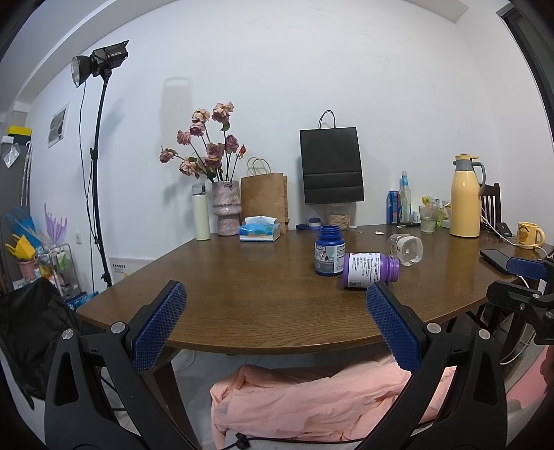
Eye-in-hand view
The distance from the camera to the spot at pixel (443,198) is 95.3 centimeters.
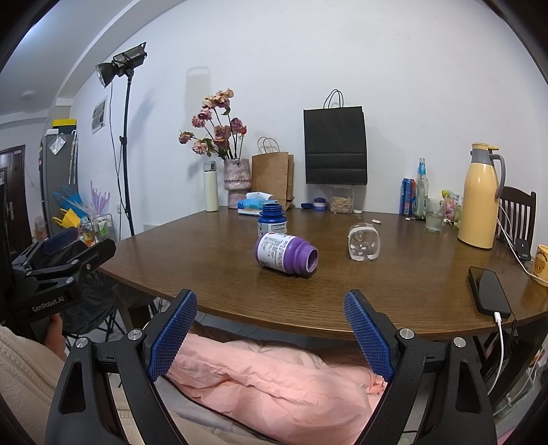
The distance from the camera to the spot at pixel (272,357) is 24.2 centimeters.
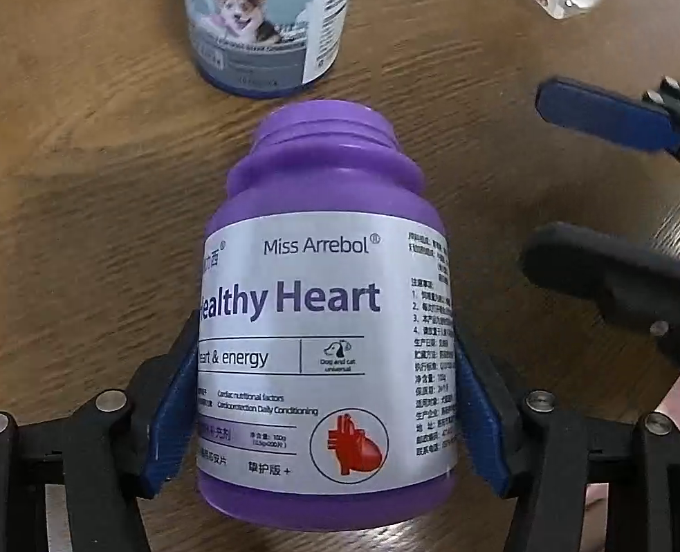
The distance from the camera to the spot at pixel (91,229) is 13.6 centimeters.
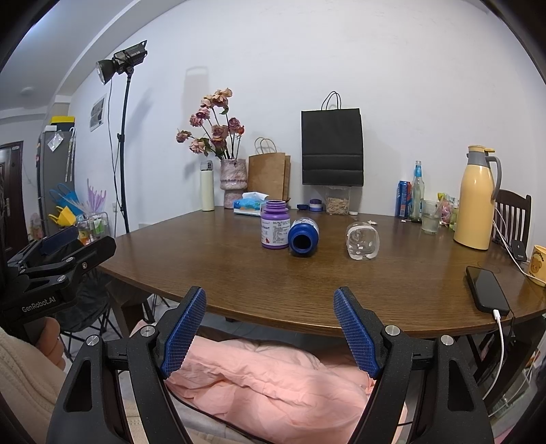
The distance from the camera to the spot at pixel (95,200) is 160.0 centimeters.
